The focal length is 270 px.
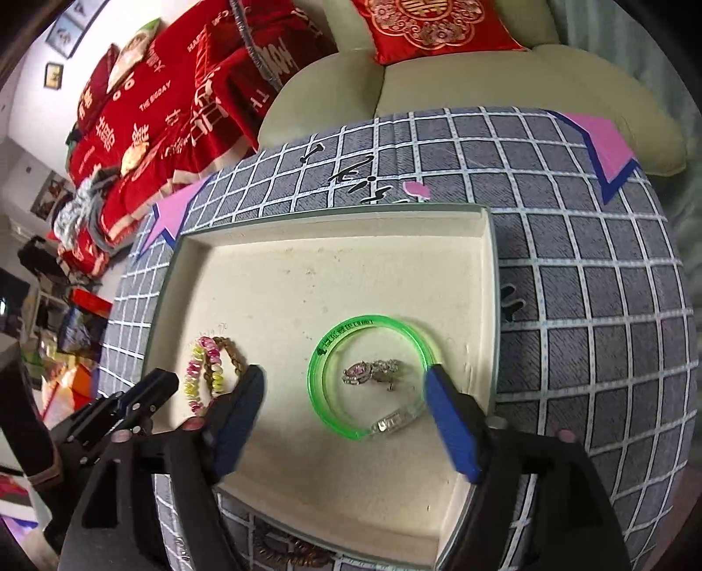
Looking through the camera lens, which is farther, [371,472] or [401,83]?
[401,83]

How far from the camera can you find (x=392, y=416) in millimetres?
150

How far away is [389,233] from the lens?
18.8 cm

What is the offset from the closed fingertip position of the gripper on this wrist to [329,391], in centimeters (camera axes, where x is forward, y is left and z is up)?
(3.7, 1.0, -2.2)

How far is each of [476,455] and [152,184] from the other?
49.62 inches

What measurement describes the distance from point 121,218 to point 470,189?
5.253 feet

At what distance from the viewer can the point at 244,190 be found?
0.955 feet

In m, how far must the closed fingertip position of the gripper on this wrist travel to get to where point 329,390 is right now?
0.044

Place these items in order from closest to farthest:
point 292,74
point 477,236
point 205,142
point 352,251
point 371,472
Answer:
point 371,472 < point 477,236 < point 352,251 < point 205,142 < point 292,74

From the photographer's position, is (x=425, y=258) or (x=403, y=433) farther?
(x=425, y=258)

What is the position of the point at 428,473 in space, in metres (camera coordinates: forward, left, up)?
(0.132, -0.051, -0.103)

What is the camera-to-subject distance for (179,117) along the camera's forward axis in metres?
0.970

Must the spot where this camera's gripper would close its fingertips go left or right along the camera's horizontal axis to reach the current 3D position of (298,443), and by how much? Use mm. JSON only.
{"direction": "left", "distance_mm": 32}

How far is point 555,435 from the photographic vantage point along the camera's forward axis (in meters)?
0.110

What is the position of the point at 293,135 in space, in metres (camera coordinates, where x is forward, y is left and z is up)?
(0.420, 0.092, 0.300)

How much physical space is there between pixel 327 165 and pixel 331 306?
151mm

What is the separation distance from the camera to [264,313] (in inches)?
8.31

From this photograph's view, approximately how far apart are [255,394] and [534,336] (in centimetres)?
15.8

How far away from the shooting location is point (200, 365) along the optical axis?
0.712 feet

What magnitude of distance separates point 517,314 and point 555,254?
5.6 centimetres

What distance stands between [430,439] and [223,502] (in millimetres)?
188

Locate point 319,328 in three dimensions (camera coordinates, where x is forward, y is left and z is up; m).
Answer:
(0.189, 0.017, -0.020)

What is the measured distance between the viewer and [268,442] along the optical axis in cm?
17.4

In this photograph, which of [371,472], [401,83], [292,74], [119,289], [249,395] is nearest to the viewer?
[249,395]

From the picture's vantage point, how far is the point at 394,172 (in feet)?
0.699

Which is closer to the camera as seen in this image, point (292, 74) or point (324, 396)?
point (324, 396)

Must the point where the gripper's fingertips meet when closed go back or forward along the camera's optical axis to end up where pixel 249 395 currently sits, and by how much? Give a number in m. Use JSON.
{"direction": "back", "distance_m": 0.036}
